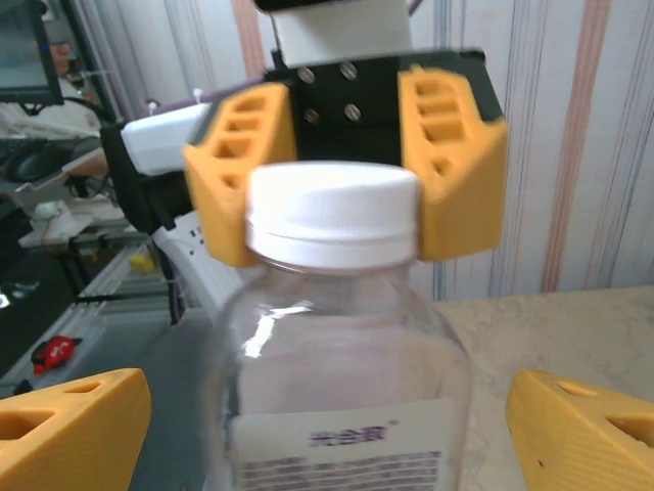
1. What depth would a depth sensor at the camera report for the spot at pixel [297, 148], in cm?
16.4
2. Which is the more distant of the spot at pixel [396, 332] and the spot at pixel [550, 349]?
spot at pixel [550, 349]
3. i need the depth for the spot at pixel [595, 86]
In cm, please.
64.1
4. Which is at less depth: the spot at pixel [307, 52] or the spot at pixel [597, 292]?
spot at pixel [307, 52]
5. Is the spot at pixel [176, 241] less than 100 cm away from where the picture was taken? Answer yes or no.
Yes.
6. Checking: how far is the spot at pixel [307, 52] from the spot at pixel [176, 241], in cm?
35.2
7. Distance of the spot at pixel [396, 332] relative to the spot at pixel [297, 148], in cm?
10.1
